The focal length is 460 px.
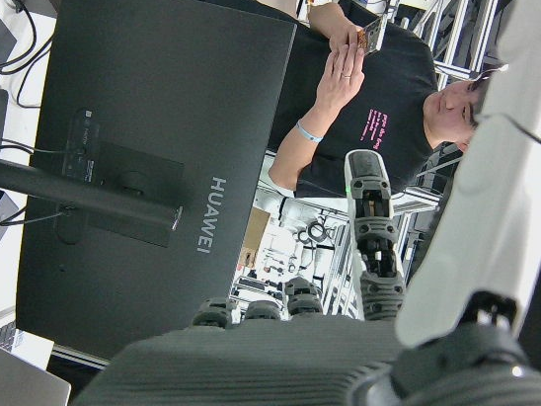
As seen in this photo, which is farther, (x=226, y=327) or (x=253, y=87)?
(x=253, y=87)

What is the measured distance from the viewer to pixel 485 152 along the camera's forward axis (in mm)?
60

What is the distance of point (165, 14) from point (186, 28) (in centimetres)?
3.3

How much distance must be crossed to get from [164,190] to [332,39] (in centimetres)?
62.2

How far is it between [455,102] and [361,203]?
1.002 meters

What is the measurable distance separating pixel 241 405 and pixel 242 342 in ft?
0.069

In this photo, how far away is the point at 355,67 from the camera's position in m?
0.989

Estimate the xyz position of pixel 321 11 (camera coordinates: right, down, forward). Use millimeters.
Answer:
(135, -509, 1214)

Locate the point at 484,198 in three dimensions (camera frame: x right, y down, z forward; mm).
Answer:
(27, -1, 57)

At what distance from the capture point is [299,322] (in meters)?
0.095

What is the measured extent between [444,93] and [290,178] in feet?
1.433

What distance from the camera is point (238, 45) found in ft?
1.921

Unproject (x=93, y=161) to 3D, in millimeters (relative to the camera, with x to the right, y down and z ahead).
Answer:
(-243, -57, 630)

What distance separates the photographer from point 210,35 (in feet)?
1.927

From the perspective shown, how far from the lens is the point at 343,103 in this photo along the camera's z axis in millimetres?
1035

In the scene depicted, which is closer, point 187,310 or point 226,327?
point 226,327

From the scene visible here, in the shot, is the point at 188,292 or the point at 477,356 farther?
the point at 188,292

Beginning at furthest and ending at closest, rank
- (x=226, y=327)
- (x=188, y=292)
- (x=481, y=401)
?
(x=188, y=292) > (x=226, y=327) > (x=481, y=401)

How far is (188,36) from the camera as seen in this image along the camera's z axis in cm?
59.1

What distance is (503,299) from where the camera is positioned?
0.061 m

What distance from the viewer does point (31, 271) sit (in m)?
0.675

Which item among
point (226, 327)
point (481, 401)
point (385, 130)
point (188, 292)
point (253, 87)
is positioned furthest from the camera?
point (385, 130)

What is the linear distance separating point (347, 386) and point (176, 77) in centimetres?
58.0
